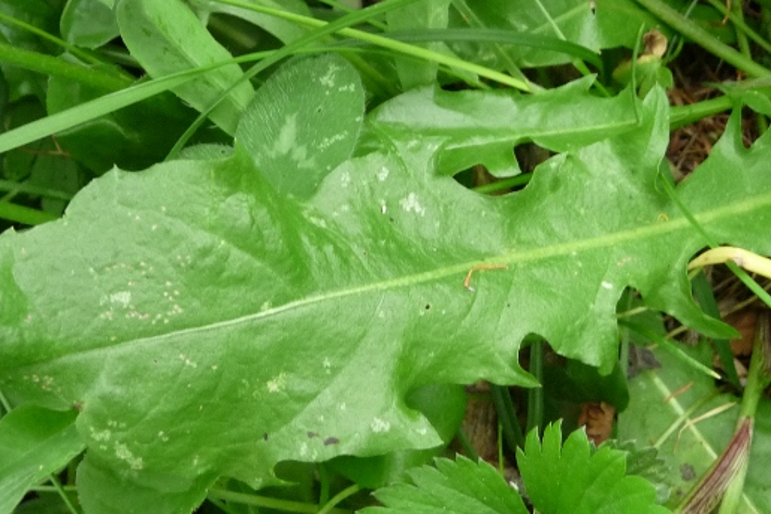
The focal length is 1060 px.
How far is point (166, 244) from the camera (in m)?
0.136
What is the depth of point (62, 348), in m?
0.132
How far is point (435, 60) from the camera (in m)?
0.160
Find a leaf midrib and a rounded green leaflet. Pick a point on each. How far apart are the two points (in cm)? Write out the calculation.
Leaf midrib: pixel (555, 250), depth ~ 15.5 cm
Rounded green leaflet: pixel (304, 123), depth ~ 15.2 cm
Difference in the image plane ~ 4.0 cm
Depth difference = 15.5 - 15.2 = 0.3 cm
Total distance = sqrt(difference in the image plane**2 + depth difference**2) = sqrt(4.0**2 + 0.3**2) = 4.0 cm
